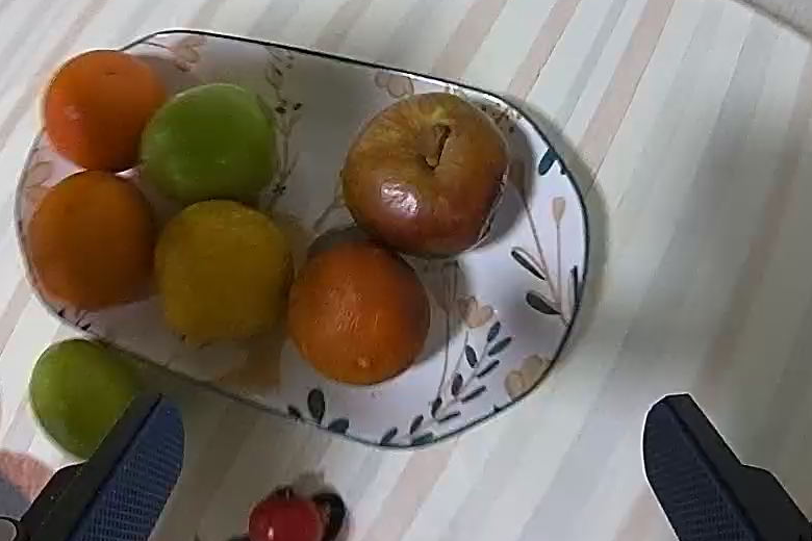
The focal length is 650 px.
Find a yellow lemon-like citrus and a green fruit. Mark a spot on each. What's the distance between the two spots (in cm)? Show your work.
Yellow lemon-like citrus: pixel (221, 254), depth: about 23.5 cm
Green fruit: pixel (209, 146), depth: about 25.5 cm
Offset in the image plane: about 4.5 cm
Depth offset = 25.5 - 23.5 = 2.0 cm
Straight-line distance = sqrt(offset in the image plane^2 + depth offset^2) = sqrt(4.5^2 + 2.0^2) = 4.9 cm
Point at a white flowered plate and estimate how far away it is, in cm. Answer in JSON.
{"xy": [505, 306], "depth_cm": 26.7}
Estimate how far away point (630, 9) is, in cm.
31.6
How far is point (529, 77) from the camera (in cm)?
30.9
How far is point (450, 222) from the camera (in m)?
0.233
